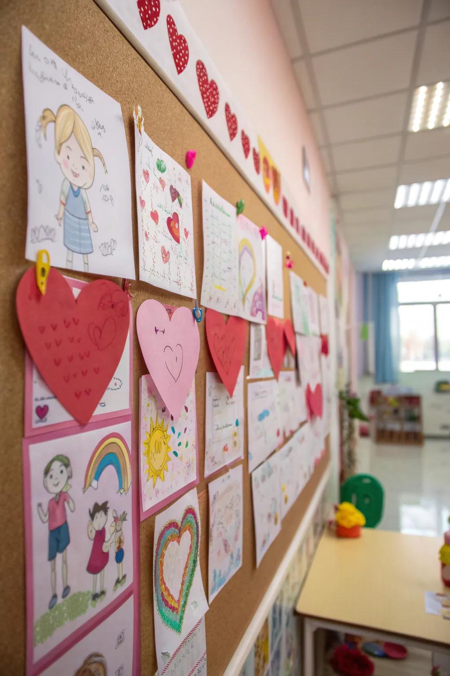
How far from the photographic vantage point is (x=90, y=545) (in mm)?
424

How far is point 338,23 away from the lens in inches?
60.1

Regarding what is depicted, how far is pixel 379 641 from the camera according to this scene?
6.63 feet

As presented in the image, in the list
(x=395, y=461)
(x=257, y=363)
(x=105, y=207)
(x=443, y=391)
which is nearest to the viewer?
(x=105, y=207)

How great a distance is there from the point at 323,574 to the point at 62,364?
1.48 metres

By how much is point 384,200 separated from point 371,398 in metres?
4.07

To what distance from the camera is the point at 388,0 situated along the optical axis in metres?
1.43

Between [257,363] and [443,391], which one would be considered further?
[443,391]

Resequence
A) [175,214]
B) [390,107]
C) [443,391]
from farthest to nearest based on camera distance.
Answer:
[443,391], [390,107], [175,214]

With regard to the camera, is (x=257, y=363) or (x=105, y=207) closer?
(x=105, y=207)

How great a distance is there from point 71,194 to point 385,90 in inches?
80.8

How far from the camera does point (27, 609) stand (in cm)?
35

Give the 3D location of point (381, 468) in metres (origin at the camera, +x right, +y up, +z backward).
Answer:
(1.91, -1.59, -4.91)

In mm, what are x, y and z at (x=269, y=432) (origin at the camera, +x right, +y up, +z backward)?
(119, -253, -1069)

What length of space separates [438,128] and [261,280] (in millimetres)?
1999

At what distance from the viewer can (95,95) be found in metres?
0.45

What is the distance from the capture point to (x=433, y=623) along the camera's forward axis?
1177 mm

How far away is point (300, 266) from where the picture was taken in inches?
62.1

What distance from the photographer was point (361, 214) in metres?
3.68

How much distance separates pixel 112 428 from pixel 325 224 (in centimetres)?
253

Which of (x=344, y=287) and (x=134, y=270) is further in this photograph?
(x=344, y=287)

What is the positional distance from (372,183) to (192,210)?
2769 mm

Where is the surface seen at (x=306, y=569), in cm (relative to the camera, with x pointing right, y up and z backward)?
(31, -87, -152)
